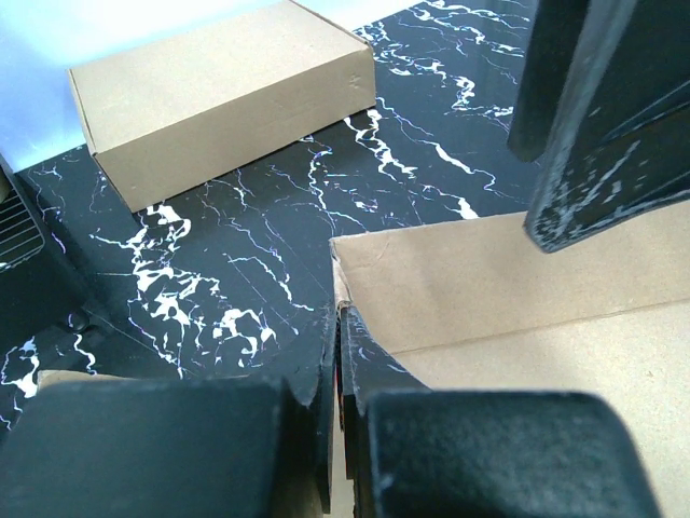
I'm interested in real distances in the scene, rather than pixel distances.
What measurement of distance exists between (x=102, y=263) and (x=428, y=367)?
273 millimetres

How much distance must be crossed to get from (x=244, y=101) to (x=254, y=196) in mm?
81

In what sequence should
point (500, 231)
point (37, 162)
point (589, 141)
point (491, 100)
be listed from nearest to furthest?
point (589, 141) < point (500, 231) < point (491, 100) < point (37, 162)

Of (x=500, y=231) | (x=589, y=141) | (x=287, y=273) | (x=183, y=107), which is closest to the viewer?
(x=589, y=141)

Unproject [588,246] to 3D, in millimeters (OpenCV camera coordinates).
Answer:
(117, -8, 203)

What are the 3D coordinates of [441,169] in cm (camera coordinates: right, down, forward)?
(8.0, -7.9, 35.7)

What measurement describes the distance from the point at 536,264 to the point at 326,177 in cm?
21.2

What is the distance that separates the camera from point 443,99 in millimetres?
425

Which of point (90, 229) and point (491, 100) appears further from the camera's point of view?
point (491, 100)

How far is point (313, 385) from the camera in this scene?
7.7 cm

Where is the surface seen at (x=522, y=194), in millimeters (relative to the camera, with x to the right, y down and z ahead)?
(137, -53, 326)

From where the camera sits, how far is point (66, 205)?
1.276ft

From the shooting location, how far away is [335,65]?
38.1 cm

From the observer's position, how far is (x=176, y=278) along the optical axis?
314 mm

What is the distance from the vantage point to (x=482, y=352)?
209 mm

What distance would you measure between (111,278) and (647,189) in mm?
338

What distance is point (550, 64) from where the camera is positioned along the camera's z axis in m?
0.149

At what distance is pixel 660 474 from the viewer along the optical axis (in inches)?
7.28

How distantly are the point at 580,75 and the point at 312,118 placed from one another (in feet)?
1.099

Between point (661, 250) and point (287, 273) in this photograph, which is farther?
point (287, 273)

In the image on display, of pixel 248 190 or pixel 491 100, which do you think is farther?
pixel 491 100

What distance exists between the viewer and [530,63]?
0.494 feet

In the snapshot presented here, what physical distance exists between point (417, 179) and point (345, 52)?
0.459 ft
